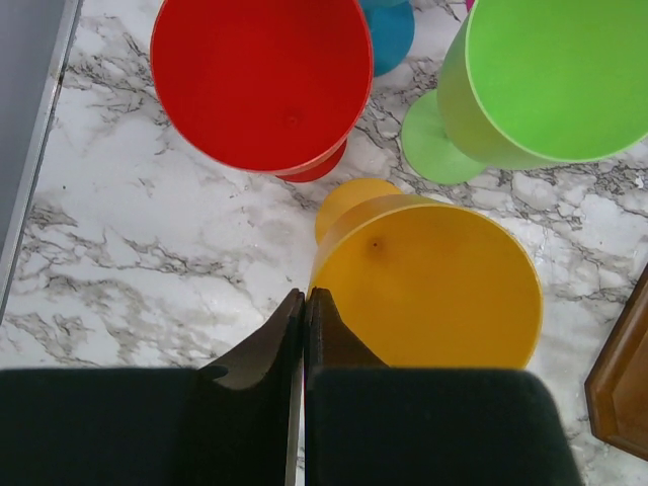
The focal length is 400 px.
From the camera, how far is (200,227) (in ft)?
1.05

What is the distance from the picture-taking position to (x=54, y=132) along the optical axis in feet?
1.03

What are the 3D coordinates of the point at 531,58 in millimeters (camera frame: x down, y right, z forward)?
(-92, 99, 190)

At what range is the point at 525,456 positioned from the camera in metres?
0.03

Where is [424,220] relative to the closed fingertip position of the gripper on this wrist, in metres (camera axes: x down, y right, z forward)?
(-0.031, 0.049, 0.022)

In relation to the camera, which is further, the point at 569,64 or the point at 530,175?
the point at 530,175

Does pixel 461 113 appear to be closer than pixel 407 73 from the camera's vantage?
Yes

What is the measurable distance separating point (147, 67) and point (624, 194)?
39.0 centimetres

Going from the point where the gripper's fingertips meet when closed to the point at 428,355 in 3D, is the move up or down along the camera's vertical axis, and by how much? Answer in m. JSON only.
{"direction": "down", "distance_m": 0.027}

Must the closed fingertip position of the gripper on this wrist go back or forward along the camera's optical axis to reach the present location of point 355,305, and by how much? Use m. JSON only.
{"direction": "forward", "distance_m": 0.046}

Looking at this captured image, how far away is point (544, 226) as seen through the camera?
0.32m

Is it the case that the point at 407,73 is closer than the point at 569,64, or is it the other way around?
the point at 569,64

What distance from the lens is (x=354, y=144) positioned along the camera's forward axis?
0.31 m

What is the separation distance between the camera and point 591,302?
12.57 inches

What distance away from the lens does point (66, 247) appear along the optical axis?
32.2cm

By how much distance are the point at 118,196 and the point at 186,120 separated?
19.9 cm

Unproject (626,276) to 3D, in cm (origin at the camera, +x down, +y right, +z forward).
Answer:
(2.3, 24.1, 31.7)

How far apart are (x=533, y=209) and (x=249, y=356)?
0.30 m

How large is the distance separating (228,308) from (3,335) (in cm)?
19.3

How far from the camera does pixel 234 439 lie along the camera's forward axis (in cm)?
4.3

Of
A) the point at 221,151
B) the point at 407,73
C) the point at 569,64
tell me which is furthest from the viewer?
the point at 407,73

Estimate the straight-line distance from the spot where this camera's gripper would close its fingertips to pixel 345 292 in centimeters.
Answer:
4.8

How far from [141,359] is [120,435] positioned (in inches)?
13.40

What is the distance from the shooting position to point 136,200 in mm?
318

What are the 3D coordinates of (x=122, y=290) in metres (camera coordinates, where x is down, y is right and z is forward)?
(0.034, -0.169, 0.324)

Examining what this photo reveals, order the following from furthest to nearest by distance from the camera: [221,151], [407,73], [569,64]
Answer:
1. [407,73]
2. [569,64]
3. [221,151]

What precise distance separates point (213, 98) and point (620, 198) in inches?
12.46
